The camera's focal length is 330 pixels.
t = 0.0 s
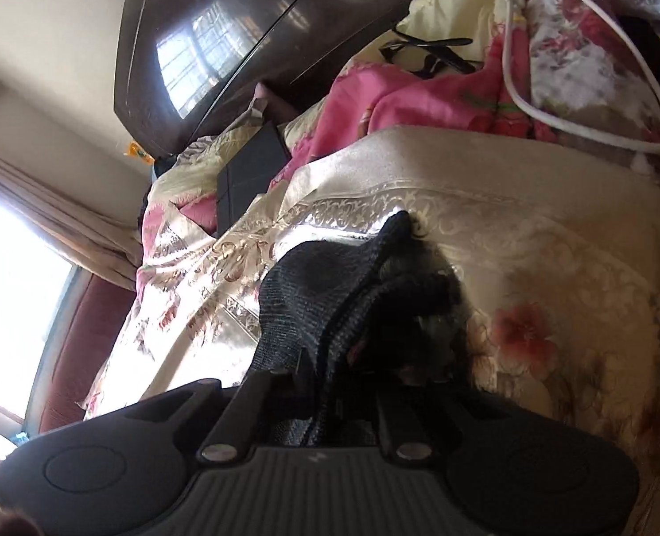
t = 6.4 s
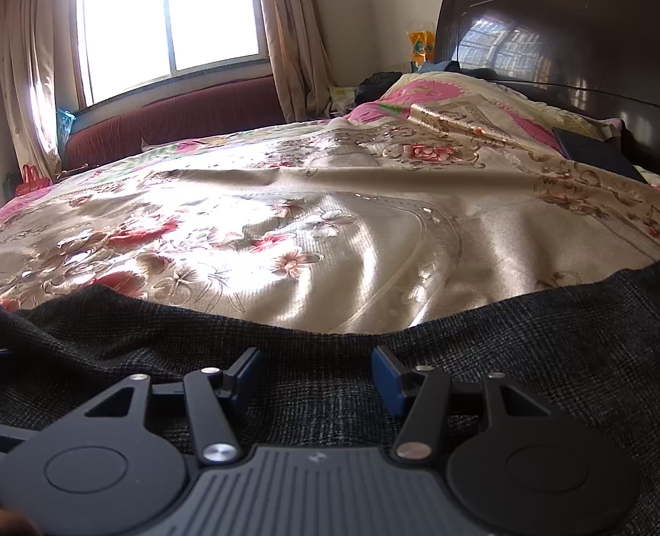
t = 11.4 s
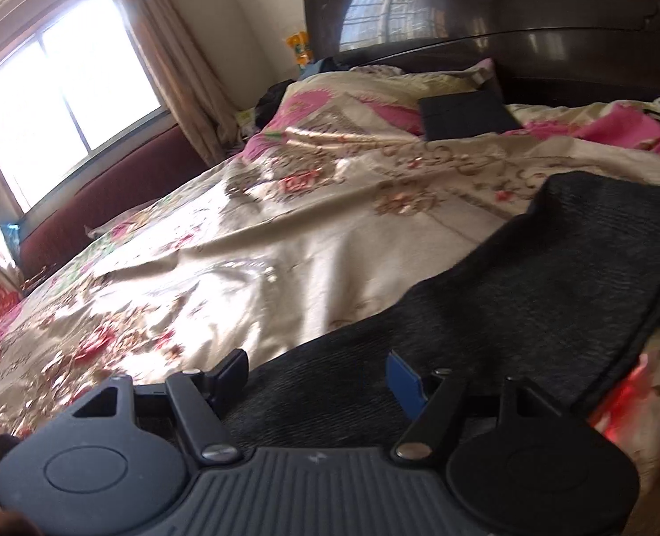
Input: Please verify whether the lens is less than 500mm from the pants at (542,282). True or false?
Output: True.
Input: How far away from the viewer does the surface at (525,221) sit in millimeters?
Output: 224mm.
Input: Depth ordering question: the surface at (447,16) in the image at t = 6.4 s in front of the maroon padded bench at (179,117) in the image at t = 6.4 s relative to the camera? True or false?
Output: True.
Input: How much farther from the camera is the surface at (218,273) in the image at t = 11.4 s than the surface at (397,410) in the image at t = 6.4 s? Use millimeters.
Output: 317mm.
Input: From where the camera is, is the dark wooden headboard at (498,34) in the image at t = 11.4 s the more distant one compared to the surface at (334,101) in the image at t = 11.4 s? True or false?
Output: False.
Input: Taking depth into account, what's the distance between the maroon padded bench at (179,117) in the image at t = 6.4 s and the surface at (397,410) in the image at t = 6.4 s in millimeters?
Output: 2207mm.
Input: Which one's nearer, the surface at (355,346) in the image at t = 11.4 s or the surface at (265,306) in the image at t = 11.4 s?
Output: The surface at (355,346) in the image at t = 11.4 s.
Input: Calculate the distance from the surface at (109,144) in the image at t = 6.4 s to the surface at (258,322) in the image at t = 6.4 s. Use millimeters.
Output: 2246mm.
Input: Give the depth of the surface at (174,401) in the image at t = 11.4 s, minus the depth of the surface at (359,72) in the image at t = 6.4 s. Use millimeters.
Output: -1931mm.
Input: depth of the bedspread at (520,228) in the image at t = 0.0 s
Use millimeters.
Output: 113mm.
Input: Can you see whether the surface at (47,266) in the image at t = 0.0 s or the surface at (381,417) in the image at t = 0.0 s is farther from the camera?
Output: The surface at (47,266) in the image at t = 0.0 s.
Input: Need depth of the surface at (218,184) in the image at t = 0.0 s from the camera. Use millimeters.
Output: 598mm.
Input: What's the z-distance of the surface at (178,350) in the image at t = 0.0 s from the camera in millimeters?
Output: 419mm.
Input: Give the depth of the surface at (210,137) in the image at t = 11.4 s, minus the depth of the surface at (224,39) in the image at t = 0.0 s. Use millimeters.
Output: 1423mm.
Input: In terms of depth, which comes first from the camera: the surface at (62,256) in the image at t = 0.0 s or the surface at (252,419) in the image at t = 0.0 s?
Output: The surface at (252,419) in the image at t = 0.0 s.
